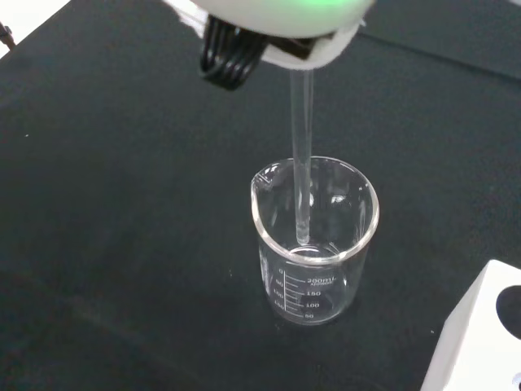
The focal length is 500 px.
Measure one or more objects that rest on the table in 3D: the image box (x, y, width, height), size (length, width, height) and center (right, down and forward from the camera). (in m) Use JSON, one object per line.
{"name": "clear glass beaker", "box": [251, 156, 128, 169], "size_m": [0.067, 0.065, 0.098], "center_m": [0.031, 0.033, 0.306]}

